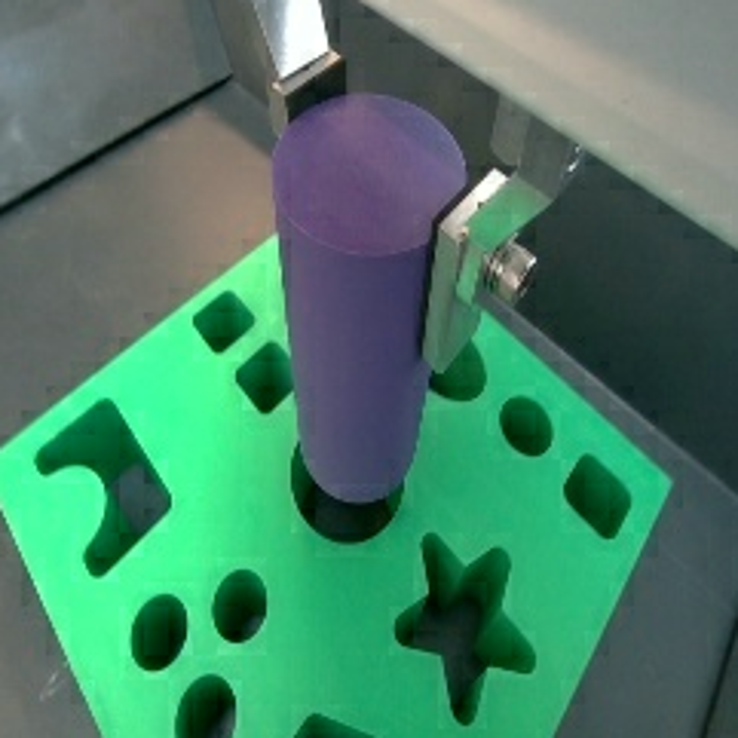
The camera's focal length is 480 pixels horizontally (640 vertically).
I'd like to know which is nearer the camera: pixel (x=436, y=222) or pixel (x=114, y=78).
Answer:
Pixel (x=436, y=222) sits closer.
How far off is pixel (x=488, y=99) from whoever took this picture? (Unit: cm)
Answer:
Estimated at 31.0 centimeters.
Camera distance of pixel (x=127, y=169)? (Unit: cm)
Answer:
Roughly 38.8 centimeters.
